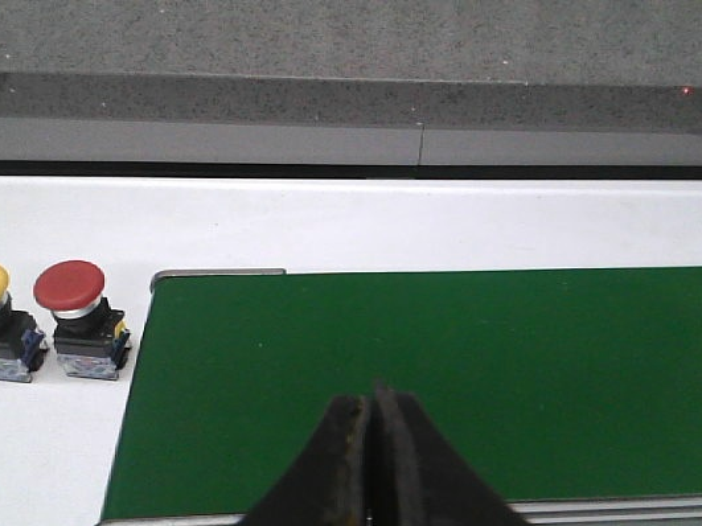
Compute the depth of the red button at (68, 284) in camera coordinates.
(A) 375 mm
(B) 245 mm
(C) 575 mm
(D) 881 mm

A

open gripper how much for the red button at (68, 284)?
(A) 23 mm
(B) 38 mm

B

